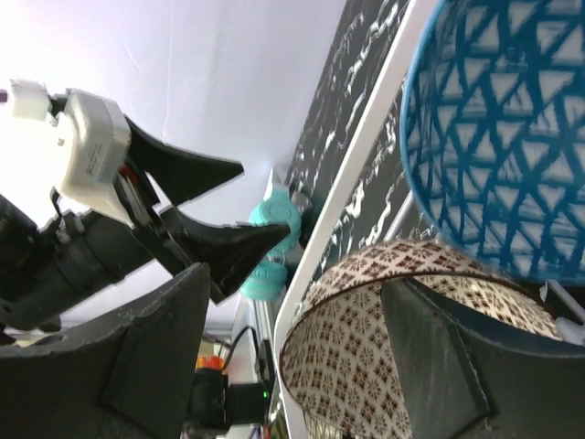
Is the spot at x=17, y=65 more in the foreground than the spot at x=365, y=36? Return a boolean.
=> False
how far behind the spot at x=486, y=369, depth-wise, is the spot at x=103, y=123 (centimeters)? Answer in a sentence.
=> Depth difference is 12.4 cm.
Depth to the spot at x=224, y=389, please. In centimeters, please. Answer in a sentence.
=> Its depth is about 53.5 cm.
Can you tell how far the spot at x=261, y=49 is from the camera (centimeters)? Answer in a sentence.
=> I'd say 51.4 cm.
What's the distance to the spot at x=244, y=159 from the camera position (centimeters)? Answer in a sentence.
=> It's about 63.1 cm away.
